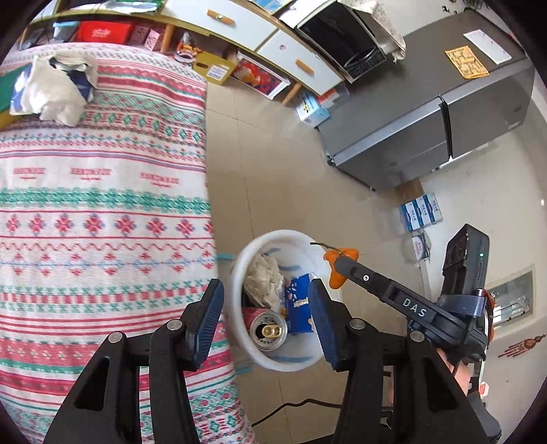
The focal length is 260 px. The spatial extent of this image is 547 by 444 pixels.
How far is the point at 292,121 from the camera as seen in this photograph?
107.3 centimetres

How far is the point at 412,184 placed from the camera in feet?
7.791

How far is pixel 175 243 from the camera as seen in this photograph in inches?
6.69

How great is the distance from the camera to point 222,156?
0.651 meters

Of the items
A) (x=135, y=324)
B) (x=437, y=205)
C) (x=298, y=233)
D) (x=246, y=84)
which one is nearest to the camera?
(x=135, y=324)

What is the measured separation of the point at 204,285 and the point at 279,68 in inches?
40.97

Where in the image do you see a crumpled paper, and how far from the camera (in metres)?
[263,277], 0.290 metres

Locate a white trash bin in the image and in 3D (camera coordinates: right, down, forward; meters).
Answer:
(239,273), at (-0.029, 0.043, 0.212)

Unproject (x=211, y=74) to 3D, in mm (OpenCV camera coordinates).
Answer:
(-237, -672, 695)

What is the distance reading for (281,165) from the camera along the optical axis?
849 mm

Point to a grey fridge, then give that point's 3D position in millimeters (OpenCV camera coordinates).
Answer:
[427,119], at (801, -558, 711)

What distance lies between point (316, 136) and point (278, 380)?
1294 mm

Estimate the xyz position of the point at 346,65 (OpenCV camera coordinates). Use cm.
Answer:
(39.1, -81.1, 73.9)

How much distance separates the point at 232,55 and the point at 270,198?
735mm

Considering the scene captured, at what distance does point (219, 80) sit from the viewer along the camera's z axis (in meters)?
0.736

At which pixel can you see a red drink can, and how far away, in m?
[268,328], 0.215 m

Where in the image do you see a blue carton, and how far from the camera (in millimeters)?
(299,303), 304 millimeters

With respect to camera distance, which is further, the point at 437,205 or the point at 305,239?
the point at 437,205

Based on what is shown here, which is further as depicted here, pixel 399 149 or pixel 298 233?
pixel 399 149

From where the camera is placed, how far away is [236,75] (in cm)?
83.3

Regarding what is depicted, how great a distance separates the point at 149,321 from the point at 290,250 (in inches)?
8.71

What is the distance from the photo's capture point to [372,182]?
140.5cm

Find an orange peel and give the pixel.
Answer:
(336,280)
